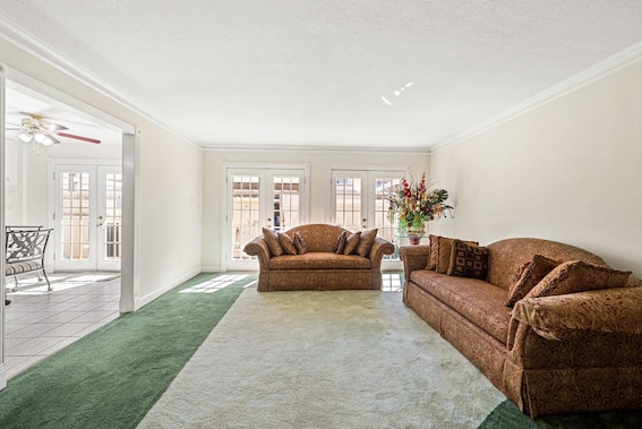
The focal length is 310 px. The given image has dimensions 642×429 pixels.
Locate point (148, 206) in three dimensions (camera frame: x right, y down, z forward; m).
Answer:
(-2.21, -0.11, 3.95)

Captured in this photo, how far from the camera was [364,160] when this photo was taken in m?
6.03

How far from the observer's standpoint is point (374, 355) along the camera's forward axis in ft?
8.50

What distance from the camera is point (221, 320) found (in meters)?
3.40

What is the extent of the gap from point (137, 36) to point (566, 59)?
331 centimetres

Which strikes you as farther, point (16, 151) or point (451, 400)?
point (16, 151)

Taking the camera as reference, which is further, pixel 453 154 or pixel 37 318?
pixel 453 154

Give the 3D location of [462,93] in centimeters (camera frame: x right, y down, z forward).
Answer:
(149, -128, 320)

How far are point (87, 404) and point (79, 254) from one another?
5126 mm

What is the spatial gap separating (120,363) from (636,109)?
4431 millimetres

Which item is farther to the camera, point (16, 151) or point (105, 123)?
point (16, 151)

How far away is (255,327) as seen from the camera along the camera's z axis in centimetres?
322

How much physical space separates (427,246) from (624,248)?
196 cm

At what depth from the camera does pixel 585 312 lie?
1631 millimetres

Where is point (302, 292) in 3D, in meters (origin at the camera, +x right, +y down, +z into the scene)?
(-0.26, 1.14, 4.53)

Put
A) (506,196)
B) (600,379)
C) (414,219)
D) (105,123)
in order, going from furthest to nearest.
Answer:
(414,219) > (506,196) > (105,123) > (600,379)

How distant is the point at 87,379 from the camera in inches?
87.7

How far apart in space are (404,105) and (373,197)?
2.66 metres

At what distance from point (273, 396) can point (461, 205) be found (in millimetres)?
4063

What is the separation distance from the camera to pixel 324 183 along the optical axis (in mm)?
5984

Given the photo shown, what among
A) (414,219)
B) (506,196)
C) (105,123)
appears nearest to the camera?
(105,123)

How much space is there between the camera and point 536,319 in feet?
5.47

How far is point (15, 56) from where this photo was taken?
7.08 feet
